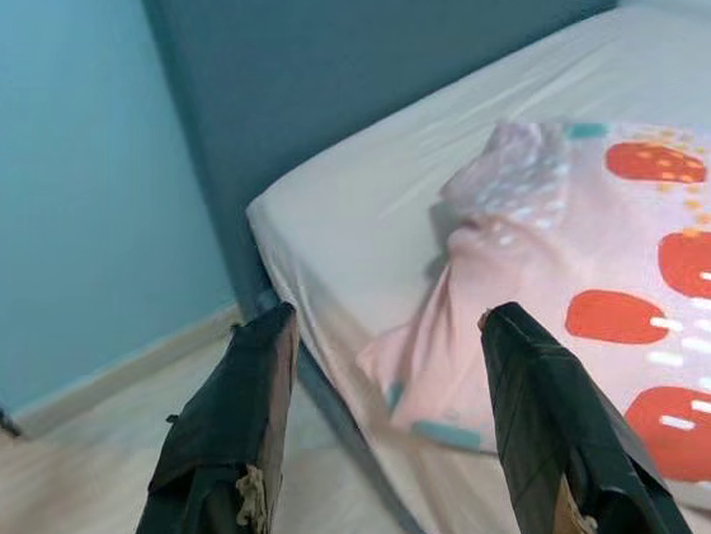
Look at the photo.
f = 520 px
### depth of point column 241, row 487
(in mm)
64mm

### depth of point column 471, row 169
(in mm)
546mm

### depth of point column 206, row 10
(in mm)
551mm

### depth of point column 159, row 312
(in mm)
920mm

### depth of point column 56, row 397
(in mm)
905mm

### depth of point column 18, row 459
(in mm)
911mm

